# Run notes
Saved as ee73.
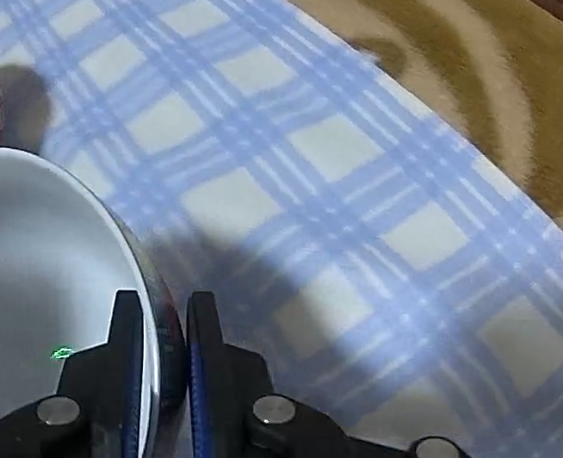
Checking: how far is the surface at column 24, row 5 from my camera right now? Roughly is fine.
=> 302 mm
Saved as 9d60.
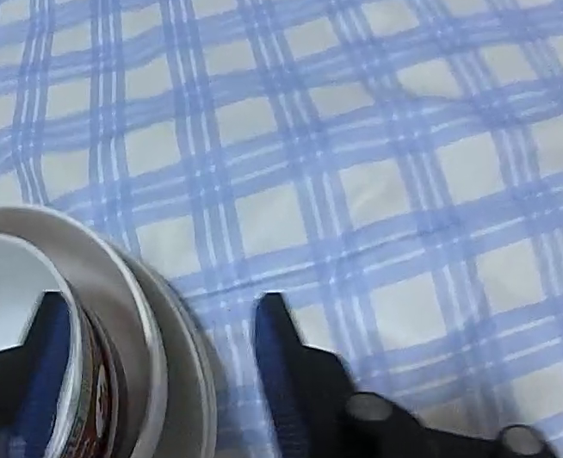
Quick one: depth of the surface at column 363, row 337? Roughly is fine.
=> 225 mm
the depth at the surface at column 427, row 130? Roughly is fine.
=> 254 mm
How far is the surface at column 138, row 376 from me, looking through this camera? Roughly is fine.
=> 164 mm
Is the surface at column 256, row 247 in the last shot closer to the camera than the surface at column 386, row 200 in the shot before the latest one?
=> no
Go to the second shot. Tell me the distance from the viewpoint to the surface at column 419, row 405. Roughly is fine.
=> 211 mm
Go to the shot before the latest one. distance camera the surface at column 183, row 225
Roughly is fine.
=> 204 mm
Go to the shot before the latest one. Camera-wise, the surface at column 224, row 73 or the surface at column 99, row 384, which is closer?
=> the surface at column 99, row 384
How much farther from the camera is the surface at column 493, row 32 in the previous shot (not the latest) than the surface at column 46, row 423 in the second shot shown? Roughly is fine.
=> 143 mm
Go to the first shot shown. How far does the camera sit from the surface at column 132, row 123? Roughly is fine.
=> 234 mm
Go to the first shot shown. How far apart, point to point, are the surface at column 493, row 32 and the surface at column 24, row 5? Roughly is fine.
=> 289 mm
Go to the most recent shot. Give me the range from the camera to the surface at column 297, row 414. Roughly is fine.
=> 81 mm
